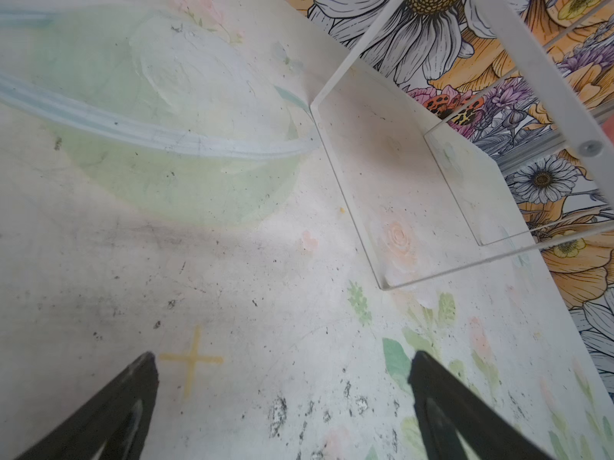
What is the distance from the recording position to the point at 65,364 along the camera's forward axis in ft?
0.340

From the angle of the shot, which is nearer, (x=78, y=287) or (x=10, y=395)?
(x=10, y=395)

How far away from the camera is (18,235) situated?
107mm

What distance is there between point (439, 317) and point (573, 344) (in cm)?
46.0

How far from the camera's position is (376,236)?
11.02 inches

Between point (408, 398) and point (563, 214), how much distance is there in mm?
753

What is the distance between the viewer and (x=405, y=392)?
0.221m

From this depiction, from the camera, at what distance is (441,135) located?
554 mm

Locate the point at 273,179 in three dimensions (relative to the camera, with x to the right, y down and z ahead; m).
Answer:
(-0.030, -0.041, 0.218)

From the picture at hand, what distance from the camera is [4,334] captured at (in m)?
0.095

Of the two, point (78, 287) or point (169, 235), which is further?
point (169, 235)

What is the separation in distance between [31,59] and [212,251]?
0.483ft

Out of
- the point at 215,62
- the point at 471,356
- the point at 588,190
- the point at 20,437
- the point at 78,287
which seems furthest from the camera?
the point at 588,190

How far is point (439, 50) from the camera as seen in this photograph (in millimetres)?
486

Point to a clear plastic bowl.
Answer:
(106, 117)

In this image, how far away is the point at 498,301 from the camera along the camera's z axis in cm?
40.7

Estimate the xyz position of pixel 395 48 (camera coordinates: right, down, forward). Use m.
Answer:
(0.156, -0.306, 0.469)

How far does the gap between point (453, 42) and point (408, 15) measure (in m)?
0.107
